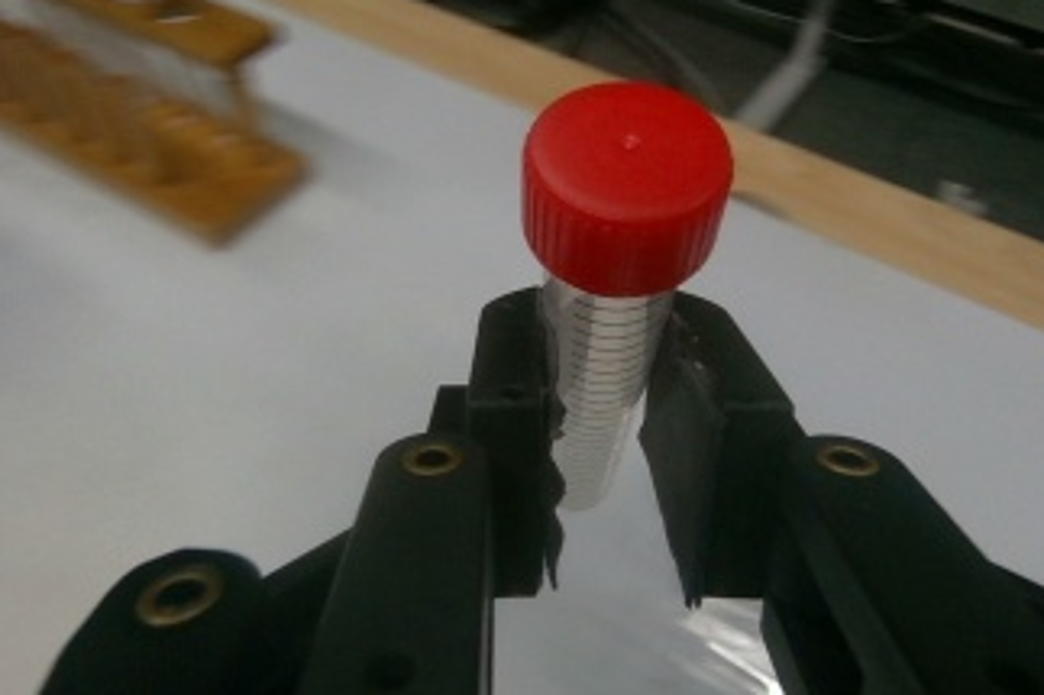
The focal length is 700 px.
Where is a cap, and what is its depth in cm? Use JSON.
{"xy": [628, 147], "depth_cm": 5.9}
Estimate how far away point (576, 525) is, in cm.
25.6
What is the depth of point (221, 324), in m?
0.305
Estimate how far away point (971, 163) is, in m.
1.439
